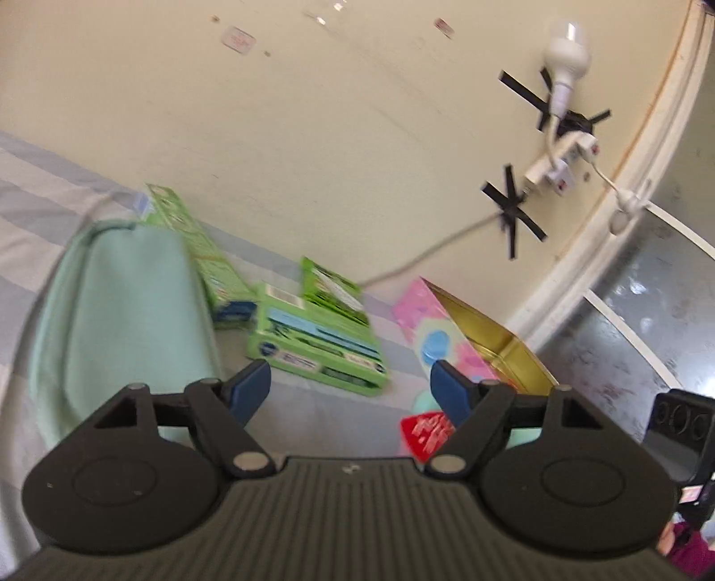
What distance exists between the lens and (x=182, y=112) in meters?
0.305

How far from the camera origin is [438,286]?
0.581 metres

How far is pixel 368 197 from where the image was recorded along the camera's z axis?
44.3 centimetres

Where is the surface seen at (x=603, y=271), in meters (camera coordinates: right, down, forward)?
(0.588, -0.037, 0.607)

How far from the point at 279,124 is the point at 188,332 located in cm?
28.0

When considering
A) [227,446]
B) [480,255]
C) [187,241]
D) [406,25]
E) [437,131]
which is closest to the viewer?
[227,446]

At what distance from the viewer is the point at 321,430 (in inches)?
8.66

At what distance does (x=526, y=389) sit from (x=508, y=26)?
63.4cm

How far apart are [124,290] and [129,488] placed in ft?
0.553

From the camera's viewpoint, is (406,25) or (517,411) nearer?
(517,411)

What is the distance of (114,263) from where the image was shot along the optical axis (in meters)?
0.186

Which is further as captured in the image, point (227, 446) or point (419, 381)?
point (419, 381)

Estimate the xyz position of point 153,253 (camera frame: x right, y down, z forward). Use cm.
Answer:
(-13.9, -2.5, 20.7)

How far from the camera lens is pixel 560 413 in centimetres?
7.0

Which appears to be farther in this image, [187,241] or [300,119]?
[300,119]

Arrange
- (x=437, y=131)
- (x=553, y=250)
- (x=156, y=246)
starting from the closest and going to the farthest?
(x=156, y=246) → (x=437, y=131) → (x=553, y=250)

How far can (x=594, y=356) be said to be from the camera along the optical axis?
0.572 metres

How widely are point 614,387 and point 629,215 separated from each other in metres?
0.353

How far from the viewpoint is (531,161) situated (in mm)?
486

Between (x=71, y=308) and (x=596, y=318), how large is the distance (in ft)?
2.774

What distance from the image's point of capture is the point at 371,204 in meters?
0.451

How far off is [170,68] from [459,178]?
42.2 cm

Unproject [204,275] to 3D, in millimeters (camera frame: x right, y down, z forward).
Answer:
(-108, -9, 232)
